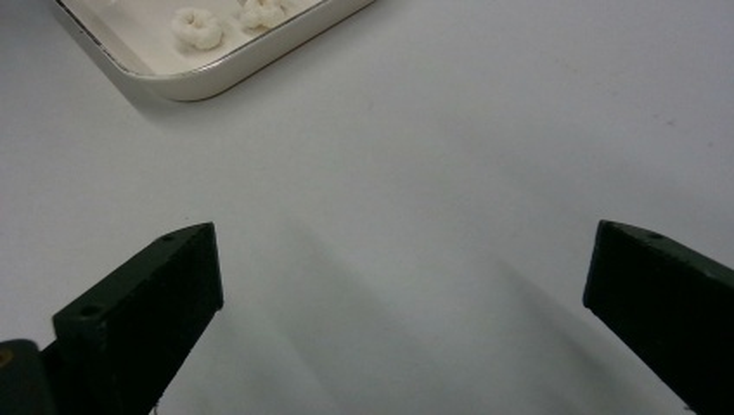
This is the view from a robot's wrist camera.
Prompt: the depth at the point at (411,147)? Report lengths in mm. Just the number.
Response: 145

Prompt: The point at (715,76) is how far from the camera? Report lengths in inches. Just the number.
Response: 6.2

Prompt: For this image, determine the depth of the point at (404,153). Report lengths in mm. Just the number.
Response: 143

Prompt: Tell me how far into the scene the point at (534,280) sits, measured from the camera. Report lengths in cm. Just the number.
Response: 11.4

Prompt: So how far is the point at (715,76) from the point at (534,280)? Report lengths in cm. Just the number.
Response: 13.1

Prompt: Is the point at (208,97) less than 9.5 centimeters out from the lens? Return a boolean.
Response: false

